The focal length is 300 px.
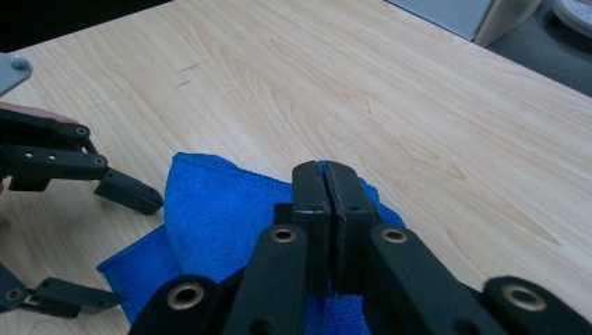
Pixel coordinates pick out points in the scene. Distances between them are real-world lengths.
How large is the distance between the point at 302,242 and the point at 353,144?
20.2 cm

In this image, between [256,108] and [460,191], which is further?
[256,108]

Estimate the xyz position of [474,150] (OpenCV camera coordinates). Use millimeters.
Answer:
(155, -16, 259)

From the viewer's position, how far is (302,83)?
12.17 inches

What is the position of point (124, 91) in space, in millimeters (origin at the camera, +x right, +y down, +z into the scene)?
(-167, -76, 297)

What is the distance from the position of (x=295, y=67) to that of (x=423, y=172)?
0.562 ft

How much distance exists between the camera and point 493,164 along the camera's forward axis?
250mm

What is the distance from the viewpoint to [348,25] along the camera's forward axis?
0.377 m

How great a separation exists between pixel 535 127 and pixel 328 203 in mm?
289

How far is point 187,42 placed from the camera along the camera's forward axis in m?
0.349

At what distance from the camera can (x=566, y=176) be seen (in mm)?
244

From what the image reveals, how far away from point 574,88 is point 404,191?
4.915ft

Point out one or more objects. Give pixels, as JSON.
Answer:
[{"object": "cloth", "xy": [215, 210]}]

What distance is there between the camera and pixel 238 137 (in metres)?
0.263

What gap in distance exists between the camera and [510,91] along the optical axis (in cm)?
30.7

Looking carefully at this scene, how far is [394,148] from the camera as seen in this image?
0.259 meters

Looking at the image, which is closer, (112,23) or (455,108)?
(455,108)

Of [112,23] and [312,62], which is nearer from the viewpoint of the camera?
[312,62]
